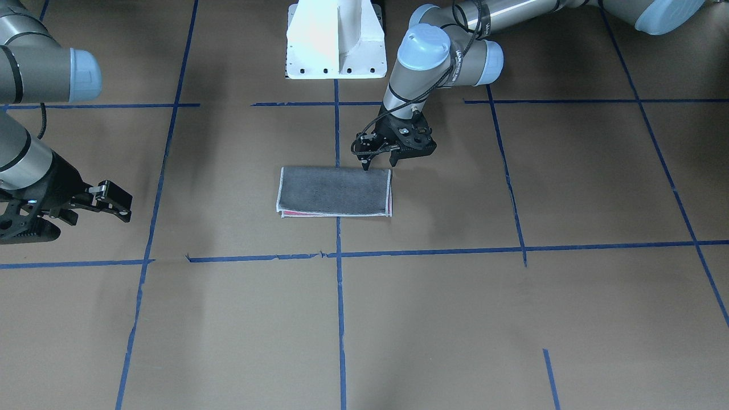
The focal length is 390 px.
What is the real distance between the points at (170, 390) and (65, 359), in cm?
20.7
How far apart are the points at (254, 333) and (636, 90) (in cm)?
114.3
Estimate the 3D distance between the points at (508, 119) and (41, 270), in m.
1.097
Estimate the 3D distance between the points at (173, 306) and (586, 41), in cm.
126.4
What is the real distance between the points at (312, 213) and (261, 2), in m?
0.680
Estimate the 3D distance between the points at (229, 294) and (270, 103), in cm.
48.0
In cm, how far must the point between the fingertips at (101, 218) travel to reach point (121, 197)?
10.0
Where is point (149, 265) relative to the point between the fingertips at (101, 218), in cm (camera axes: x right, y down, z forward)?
0.6, 10.1, 13.8
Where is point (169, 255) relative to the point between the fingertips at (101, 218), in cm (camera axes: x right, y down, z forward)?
4.2, 8.2, 14.7
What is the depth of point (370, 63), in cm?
103.7
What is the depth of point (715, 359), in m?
0.779
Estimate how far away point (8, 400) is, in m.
0.700
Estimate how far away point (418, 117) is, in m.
0.704
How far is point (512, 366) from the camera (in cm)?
75.4
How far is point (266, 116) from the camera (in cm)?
97.0
